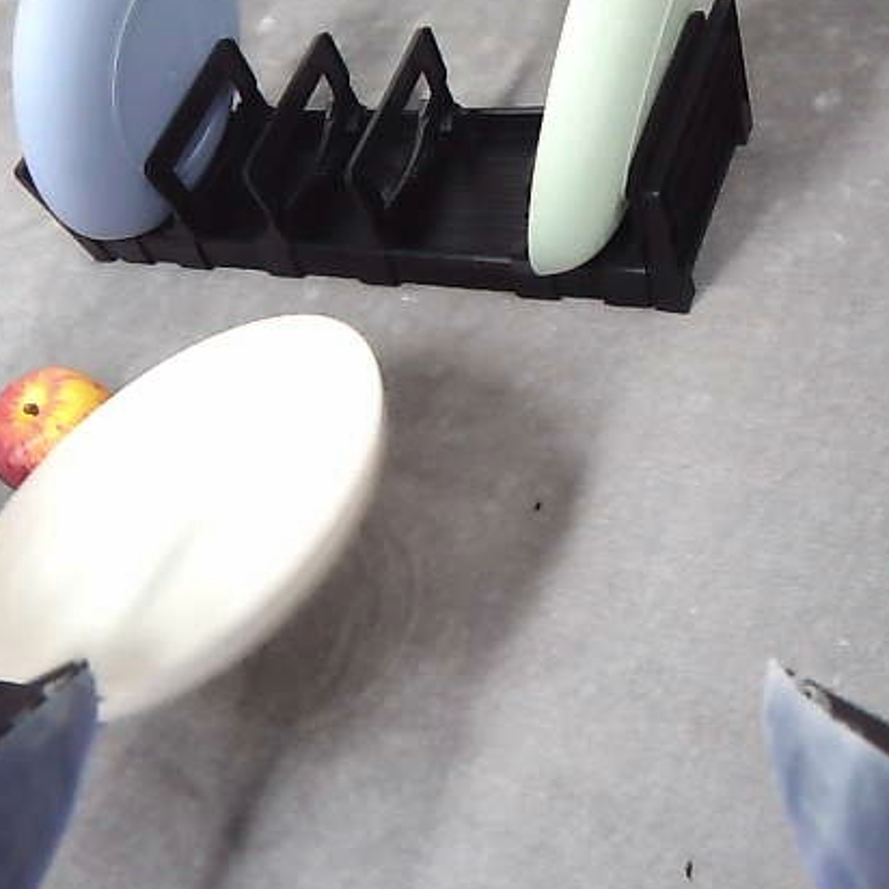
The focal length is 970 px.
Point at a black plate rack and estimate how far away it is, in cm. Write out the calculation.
Pixel: (389, 195)
Edge pixels: (402, 280), (424, 29)
Size in the image = sqrt((424 - 402)**2 + (280 - 29)**2) = 252 px
Actual size ~ 12.8 cm
Depth = focal length * actual size / size in the image = 970 * 12.8 / 252 = 49.3 cm
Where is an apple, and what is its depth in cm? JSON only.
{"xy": [50, 400], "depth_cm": 49.4}
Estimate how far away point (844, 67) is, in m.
0.495
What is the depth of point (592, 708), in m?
0.391
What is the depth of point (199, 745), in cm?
44.4
